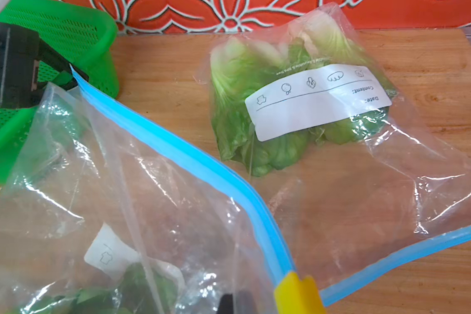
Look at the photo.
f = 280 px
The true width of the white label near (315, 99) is 0.058 metres.
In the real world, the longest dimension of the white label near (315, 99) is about 0.146 metres.
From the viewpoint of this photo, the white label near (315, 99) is 0.286 metres away.
